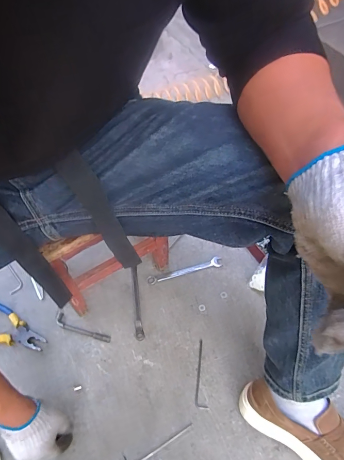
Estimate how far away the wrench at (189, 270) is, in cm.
82.7
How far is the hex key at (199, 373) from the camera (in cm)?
71.1
